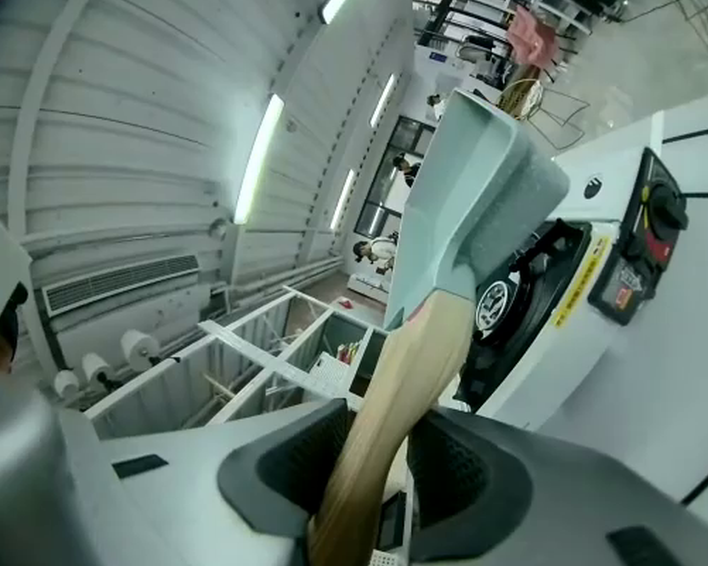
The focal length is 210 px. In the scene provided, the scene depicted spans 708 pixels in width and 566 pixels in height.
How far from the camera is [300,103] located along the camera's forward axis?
2240 millimetres

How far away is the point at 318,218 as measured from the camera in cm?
383.8

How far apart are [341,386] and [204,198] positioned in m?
2.040

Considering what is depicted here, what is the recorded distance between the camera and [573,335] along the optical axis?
0.341 feet

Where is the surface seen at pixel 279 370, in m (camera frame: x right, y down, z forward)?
(-0.419, 0.475, 1.102)

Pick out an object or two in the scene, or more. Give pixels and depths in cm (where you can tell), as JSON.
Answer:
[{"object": "pan", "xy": [471, 203]}, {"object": "handle", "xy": [383, 443], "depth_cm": 7.0}]

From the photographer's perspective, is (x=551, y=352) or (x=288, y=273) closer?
(x=551, y=352)

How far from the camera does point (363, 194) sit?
13.783 ft

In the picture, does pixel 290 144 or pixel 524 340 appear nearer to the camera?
pixel 524 340

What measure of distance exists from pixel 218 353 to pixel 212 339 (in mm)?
186

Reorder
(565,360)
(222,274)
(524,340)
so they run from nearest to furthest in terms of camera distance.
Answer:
1. (565,360)
2. (524,340)
3. (222,274)

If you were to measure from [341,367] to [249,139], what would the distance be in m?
2.350

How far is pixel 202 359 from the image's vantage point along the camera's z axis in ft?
3.664

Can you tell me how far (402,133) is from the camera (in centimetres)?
390.1

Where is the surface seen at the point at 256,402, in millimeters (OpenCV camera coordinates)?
(-536, 633, 1013)

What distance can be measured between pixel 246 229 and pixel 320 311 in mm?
1459

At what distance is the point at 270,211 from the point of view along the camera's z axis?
2805 mm

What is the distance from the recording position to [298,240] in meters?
3.863
